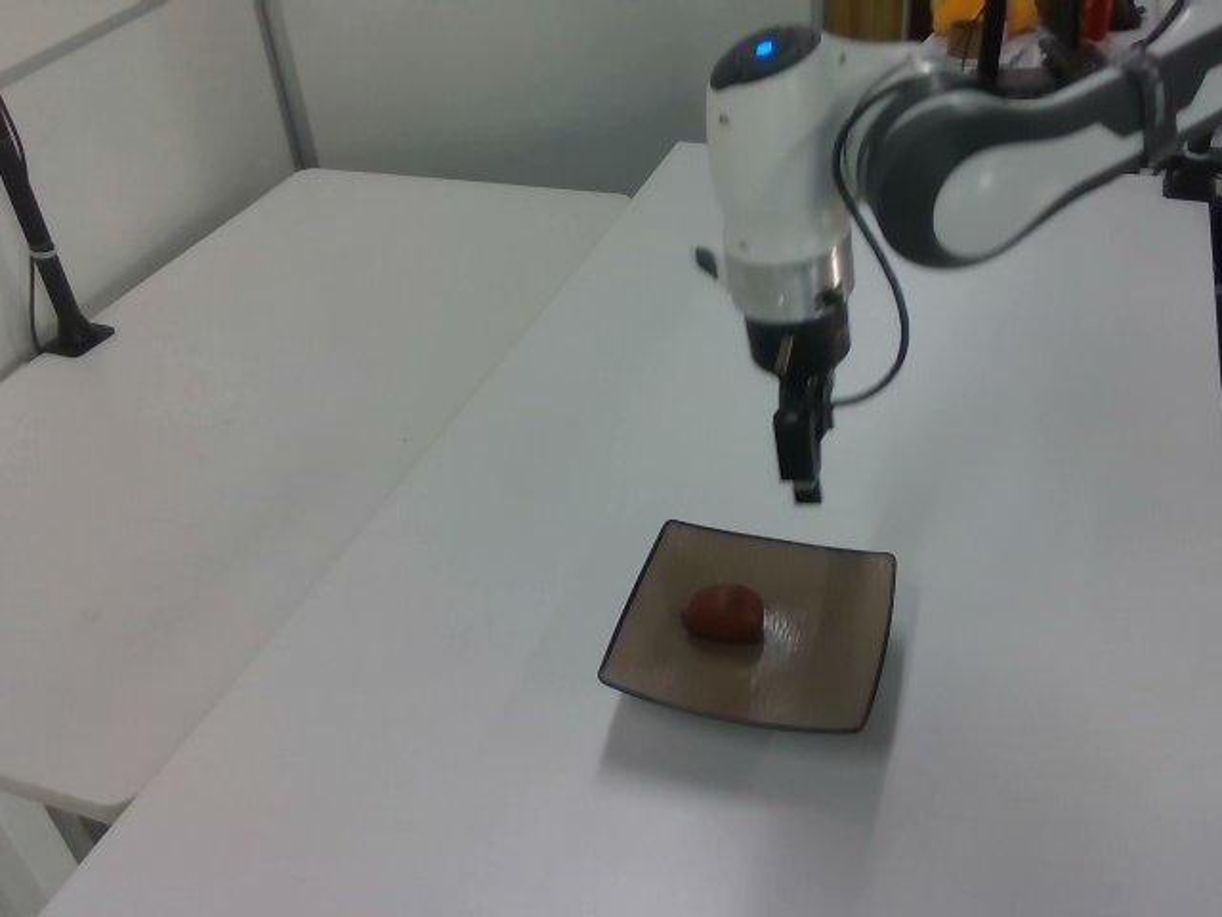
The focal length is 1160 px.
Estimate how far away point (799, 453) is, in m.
0.845
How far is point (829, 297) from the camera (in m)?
0.789
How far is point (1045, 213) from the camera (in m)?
0.692
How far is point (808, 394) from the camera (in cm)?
84.9
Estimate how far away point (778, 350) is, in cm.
83.1
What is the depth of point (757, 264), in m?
0.780
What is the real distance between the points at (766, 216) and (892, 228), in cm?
9.2
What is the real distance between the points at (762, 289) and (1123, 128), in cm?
23.9
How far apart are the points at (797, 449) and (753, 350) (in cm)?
8.0
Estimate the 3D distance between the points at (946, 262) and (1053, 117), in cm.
9.9
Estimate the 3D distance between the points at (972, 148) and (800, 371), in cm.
22.4
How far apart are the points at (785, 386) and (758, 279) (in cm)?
9.7
